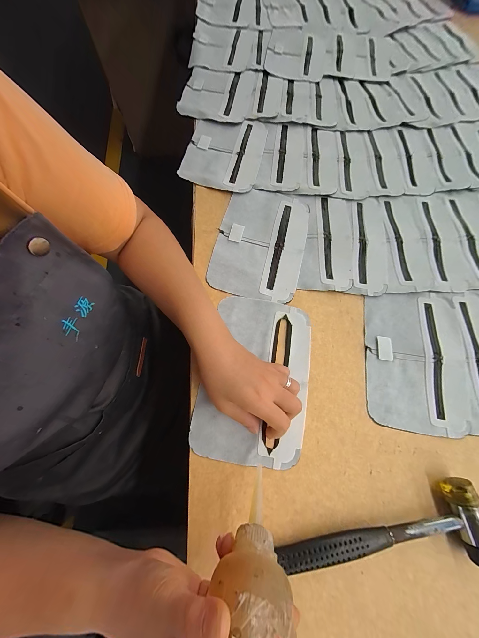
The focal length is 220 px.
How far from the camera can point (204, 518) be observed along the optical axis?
0.229m

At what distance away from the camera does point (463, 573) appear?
0.228 meters

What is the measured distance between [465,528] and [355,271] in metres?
0.310

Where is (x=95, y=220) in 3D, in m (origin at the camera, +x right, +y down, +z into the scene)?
(-0.142, -0.097, 0.218)

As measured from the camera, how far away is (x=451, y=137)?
44.6 cm

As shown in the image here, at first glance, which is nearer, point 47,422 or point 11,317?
point 11,317

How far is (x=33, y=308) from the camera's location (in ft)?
0.589

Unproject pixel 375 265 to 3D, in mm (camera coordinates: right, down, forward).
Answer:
(209, -82, 340)

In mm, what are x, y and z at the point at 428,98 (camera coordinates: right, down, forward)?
(406, -475, 474)

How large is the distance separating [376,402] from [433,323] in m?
0.148

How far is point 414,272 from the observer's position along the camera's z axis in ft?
1.096

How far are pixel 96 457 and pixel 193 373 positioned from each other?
0.903ft

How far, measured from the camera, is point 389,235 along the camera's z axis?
1.156 ft

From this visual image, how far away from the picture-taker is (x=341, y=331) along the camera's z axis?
1.005 ft

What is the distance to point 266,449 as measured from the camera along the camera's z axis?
253mm

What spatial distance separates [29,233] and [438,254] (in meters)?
0.508

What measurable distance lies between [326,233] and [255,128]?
0.263 m

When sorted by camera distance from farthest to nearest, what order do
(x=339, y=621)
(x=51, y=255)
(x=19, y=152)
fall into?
(x=339, y=621) → (x=51, y=255) → (x=19, y=152)

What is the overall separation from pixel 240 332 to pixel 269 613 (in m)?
0.227

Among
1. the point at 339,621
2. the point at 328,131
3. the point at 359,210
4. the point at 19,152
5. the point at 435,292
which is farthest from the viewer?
the point at 328,131

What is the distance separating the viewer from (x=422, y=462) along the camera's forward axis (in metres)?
0.261

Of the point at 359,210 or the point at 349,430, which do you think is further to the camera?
the point at 359,210

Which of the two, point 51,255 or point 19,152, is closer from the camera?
point 19,152
